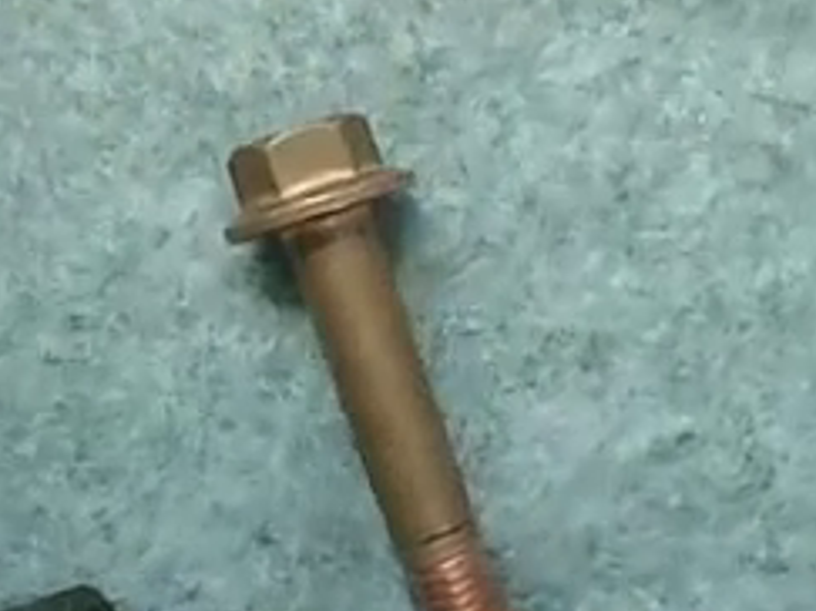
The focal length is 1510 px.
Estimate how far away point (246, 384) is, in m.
0.170
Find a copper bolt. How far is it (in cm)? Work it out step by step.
Pixel: (310, 182)
Endpoints: (301, 127), (403, 569)
Apparent size = sqrt((403 - 301)**2 + (569 - 127)**2) = 454 px
True size ~ 4.9 cm
Distance from the camera = focal length * true size / apparent size = 1510 * 4.9 / 454 = 16.3 cm
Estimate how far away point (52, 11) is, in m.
0.166
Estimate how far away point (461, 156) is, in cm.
17.1
